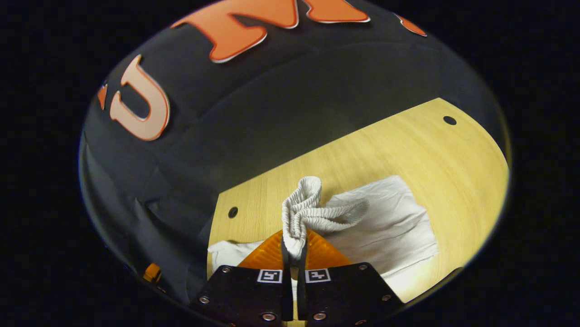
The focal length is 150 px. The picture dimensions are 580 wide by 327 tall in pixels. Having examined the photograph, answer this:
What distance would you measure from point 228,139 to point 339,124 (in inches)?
13.72

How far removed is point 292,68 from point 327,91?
0.121m

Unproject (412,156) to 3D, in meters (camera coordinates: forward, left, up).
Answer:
(0.224, -0.252, 0.024)

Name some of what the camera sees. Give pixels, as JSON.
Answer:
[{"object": "ribbed waist", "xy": [304, 211]}, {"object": "tabletop", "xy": [453, 159]}]

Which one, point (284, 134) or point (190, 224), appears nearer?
point (284, 134)

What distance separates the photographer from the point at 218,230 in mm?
379

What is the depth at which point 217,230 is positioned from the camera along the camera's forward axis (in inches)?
14.92

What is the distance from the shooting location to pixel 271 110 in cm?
36.9

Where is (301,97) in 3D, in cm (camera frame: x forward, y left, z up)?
(35.1, -2.9, 21.2)

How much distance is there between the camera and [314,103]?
365 millimetres

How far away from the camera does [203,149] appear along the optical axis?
41.5 centimetres

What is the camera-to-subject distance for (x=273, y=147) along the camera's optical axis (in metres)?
0.454

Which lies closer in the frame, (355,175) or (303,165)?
(355,175)

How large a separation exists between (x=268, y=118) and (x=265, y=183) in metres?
0.213

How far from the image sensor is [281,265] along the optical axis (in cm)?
7.5

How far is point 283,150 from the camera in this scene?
1.525 feet

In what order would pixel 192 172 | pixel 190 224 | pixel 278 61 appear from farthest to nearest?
pixel 190 224
pixel 192 172
pixel 278 61

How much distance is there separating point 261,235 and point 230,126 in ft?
1.120
